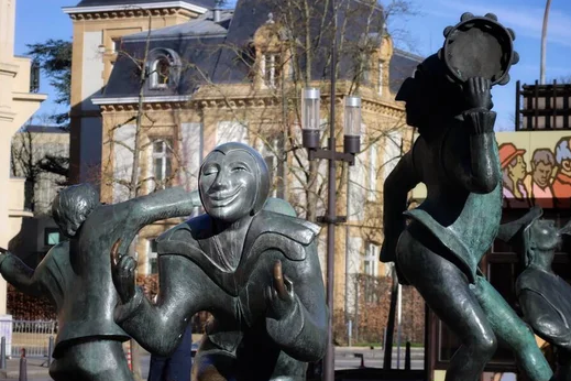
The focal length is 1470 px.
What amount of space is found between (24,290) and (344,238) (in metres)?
39.2

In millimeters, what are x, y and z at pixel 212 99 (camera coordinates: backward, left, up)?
(-47288, 2336, 2920)

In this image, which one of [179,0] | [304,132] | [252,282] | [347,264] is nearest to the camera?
[252,282]

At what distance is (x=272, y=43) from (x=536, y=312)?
3476cm

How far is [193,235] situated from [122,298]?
1.69 ft

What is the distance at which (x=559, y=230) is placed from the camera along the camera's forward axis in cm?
899

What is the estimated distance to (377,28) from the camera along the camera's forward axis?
3693cm

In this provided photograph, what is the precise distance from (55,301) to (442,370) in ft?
37.2

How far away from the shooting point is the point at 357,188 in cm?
4659

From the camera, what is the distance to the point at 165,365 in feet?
48.1

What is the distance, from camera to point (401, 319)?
45358 mm

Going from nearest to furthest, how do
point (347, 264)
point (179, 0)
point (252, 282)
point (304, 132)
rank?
point (252, 282) < point (304, 132) < point (347, 264) < point (179, 0)

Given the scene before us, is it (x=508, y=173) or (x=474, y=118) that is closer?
(x=474, y=118)

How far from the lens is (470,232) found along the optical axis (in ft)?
22.2

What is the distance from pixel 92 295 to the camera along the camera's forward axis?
744 centimetres

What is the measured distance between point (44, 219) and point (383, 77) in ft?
47.7

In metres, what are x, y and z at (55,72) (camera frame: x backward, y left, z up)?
(-63.72, 9.96, 5.12)

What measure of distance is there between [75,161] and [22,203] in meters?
22.5

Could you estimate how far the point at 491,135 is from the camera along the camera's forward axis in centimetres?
635

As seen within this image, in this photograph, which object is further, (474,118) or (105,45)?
(105,45)

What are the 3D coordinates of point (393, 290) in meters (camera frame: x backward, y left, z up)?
(-30.83, -2.27, -2.09)

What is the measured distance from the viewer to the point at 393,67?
4677 cm

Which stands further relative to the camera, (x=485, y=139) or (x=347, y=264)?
(x=347, y=264)
